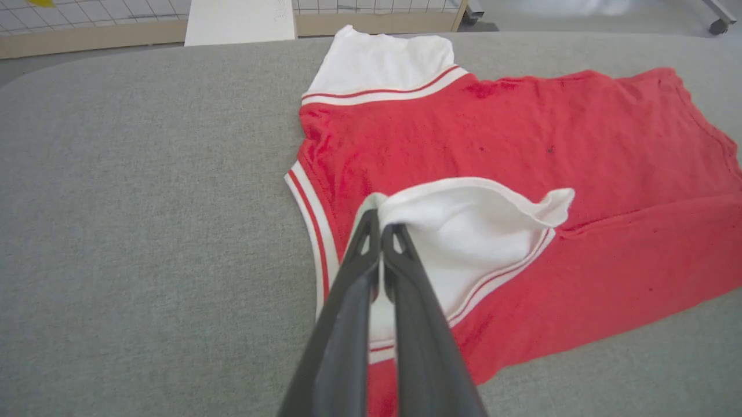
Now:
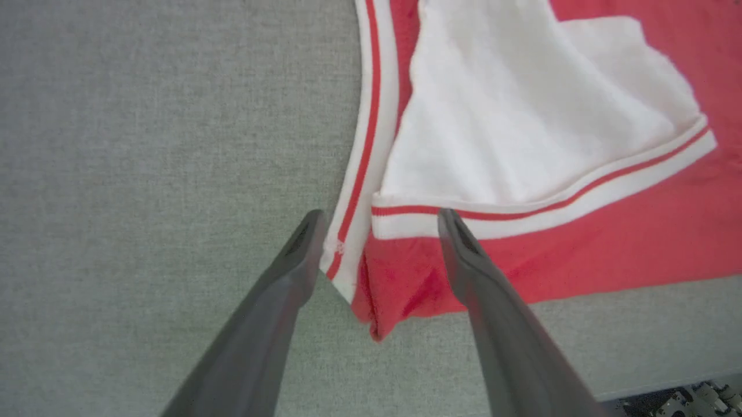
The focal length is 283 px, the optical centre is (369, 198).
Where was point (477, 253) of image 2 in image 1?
on the gripper
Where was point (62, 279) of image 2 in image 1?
out of view
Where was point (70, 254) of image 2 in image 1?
out of view
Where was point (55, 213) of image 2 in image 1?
out of view
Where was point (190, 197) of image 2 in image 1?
out of view
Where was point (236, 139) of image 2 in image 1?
out of view
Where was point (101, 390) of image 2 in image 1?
out of view
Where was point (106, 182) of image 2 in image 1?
out of view
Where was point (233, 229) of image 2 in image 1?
out of view
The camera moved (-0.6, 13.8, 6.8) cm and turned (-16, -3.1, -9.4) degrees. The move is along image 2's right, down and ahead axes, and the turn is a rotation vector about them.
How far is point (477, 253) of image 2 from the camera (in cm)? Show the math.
In image 1: it moves with the camera, so can't triangulate
Estimated depth ≈ 8.6 cm
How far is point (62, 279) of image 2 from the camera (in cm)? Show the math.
In image 1: out of view, so can't triangulate
Estimated depth ≈ 11.6 cm
